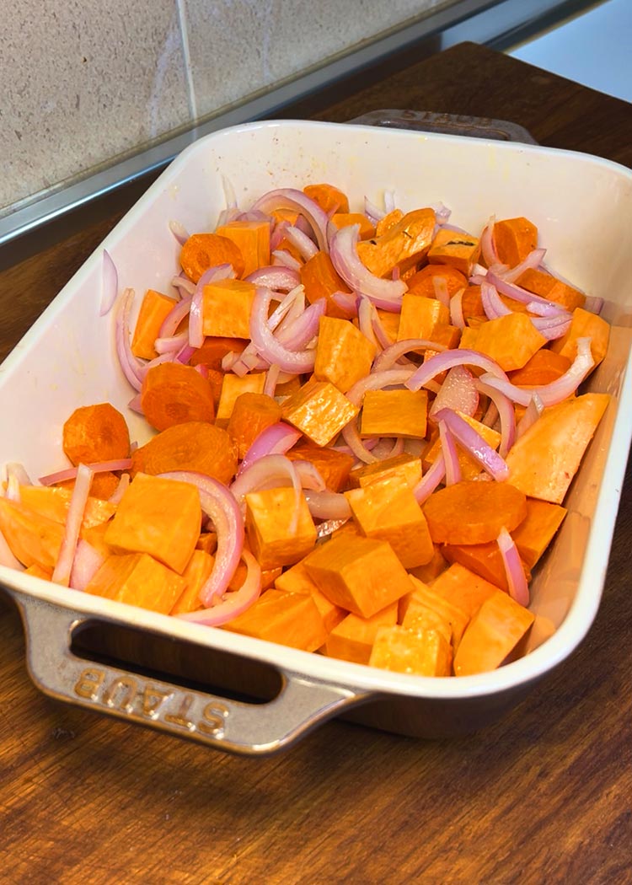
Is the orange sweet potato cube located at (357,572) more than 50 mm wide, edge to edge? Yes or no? No.
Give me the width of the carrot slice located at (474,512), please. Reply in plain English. The carrot slice located at (474,512) has a width of 24 mm.
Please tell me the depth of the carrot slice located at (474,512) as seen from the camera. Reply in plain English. In this image, the depth of the carrot slice located at (474,512) is roughly 522 mm.
